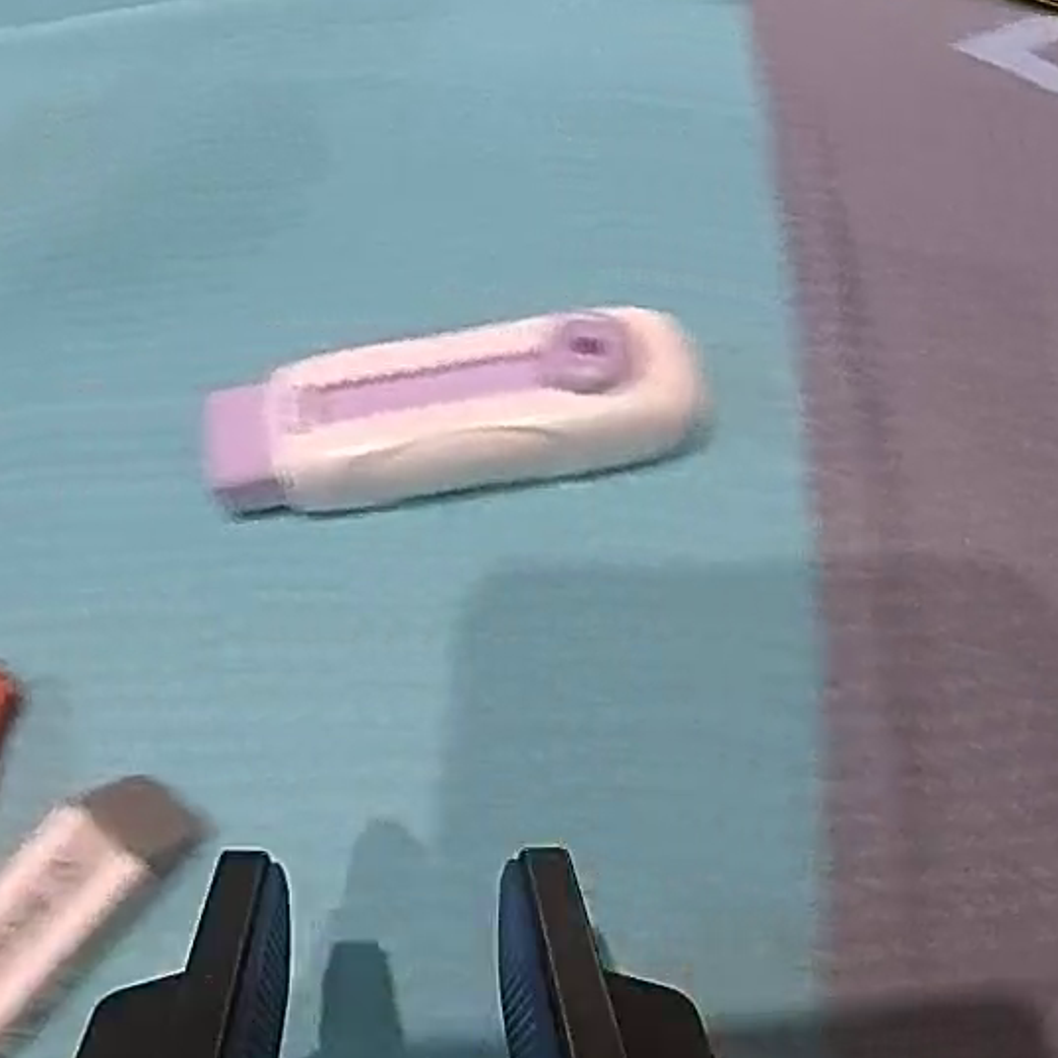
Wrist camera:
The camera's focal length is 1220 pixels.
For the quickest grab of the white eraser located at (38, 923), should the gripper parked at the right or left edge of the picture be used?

left

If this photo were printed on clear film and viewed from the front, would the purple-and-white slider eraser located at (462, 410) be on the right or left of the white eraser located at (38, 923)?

right

